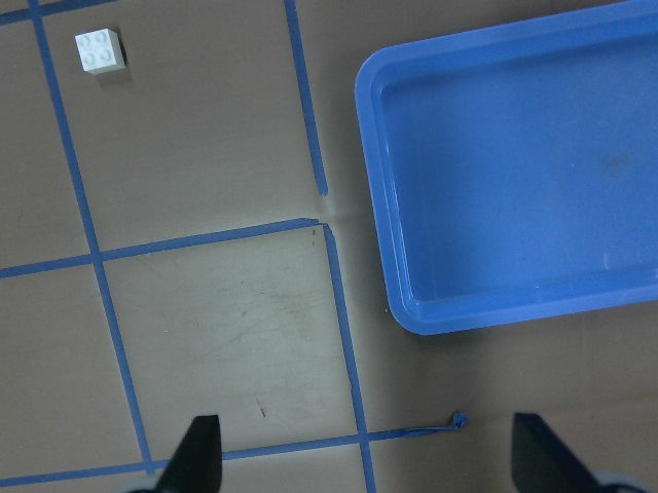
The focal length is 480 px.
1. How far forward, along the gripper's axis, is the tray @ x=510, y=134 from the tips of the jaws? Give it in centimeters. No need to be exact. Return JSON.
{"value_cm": 31}
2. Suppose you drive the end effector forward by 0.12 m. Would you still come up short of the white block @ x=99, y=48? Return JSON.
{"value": true}
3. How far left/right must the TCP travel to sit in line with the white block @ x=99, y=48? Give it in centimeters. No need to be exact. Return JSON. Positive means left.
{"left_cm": 23}
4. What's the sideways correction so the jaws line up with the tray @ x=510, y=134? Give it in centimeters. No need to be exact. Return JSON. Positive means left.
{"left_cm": -15}
